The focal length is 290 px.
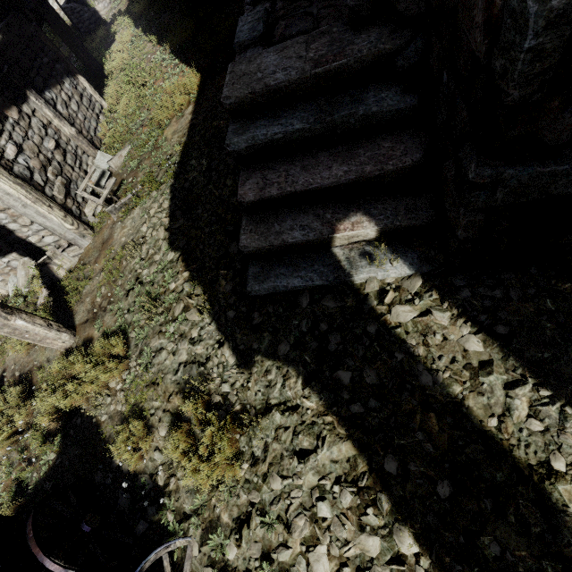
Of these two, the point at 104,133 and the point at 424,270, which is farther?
the point at 104,133

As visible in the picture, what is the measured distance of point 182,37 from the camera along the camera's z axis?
741cm

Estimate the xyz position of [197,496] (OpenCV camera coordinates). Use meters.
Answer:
(-0.99, 2.37, 3.22)

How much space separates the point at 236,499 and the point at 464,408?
8.28 feet

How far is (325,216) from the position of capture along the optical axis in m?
3.51

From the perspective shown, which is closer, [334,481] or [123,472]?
[334,481]

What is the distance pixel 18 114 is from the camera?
5543mm

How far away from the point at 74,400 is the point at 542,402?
18.3 ft

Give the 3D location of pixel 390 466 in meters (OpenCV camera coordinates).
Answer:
(0.97, 1.69, 2.67)

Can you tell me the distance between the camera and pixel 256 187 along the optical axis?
367 cm

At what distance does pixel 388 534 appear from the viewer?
2.52 metres

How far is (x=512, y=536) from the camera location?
2227 millimetres

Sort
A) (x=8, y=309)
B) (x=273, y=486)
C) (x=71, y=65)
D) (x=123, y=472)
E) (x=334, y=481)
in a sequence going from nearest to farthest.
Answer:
(x=334, y=481)
(x=273, y=486)
(x=123, y=472)
(x=8, y=309)
(x=71, y=65)

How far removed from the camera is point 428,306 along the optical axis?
3.03 meters

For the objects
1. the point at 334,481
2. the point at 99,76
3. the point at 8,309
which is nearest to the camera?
the point at 334,481

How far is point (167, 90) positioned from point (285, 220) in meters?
5.41

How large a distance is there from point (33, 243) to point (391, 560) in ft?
25.0

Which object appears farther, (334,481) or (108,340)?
(108,340)

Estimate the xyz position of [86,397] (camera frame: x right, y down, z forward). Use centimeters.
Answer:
(-300, 167, 430)

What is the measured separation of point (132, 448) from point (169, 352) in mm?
1303

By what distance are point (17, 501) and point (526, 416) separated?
21.8 ft

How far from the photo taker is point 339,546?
2.62 m

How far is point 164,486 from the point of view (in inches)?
137
